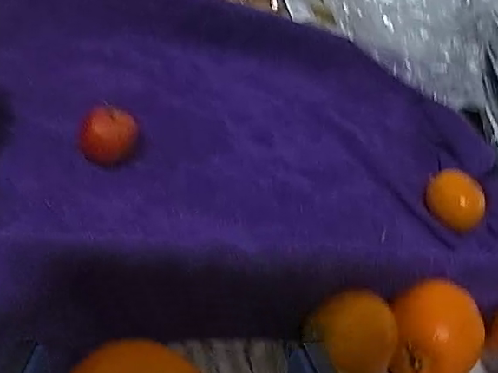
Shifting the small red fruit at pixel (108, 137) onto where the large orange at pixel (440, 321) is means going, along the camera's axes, 122 millimetres right, 68 millimetres down and 32 millimetres back.
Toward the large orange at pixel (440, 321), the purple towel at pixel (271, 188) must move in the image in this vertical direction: down.
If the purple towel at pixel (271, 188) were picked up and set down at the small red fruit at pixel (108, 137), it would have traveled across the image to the left.
